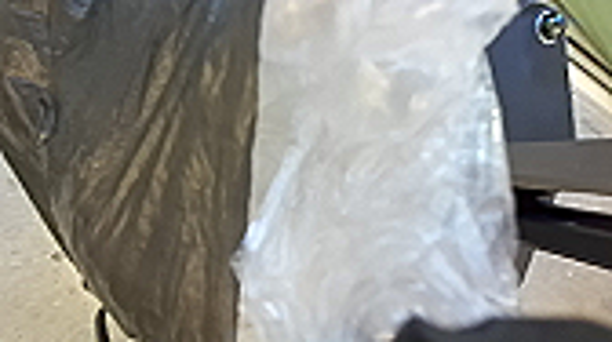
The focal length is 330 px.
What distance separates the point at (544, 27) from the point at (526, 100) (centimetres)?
Approximately 12.3 cm.
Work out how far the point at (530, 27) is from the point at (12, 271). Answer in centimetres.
Approximately 92.4 cm.
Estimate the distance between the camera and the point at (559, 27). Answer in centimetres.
Approximately 52.1 cm.
